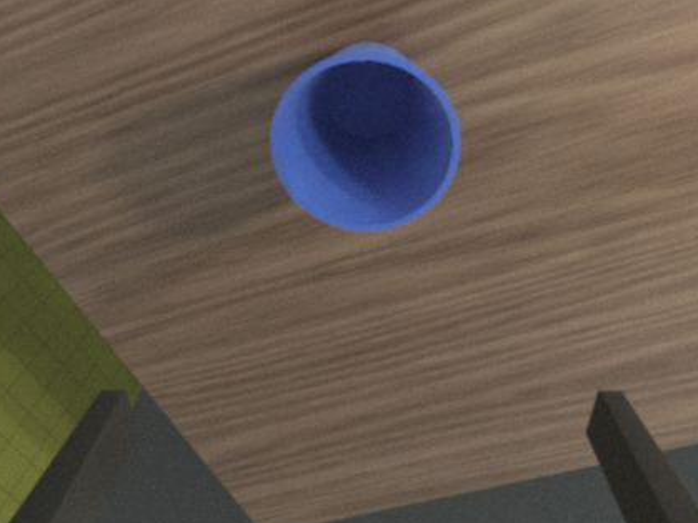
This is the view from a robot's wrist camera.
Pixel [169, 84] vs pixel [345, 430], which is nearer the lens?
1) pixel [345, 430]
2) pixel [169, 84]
2)
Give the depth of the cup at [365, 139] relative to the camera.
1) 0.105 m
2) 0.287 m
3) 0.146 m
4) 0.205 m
2)
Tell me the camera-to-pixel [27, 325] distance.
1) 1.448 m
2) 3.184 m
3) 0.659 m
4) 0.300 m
3)
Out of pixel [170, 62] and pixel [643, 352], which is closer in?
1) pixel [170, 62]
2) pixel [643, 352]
1)
